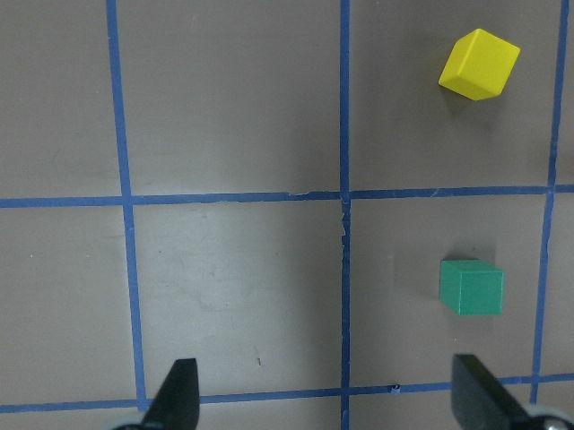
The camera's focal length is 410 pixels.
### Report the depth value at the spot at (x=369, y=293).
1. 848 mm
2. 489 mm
2.

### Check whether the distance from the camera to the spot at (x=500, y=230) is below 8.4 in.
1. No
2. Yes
1.

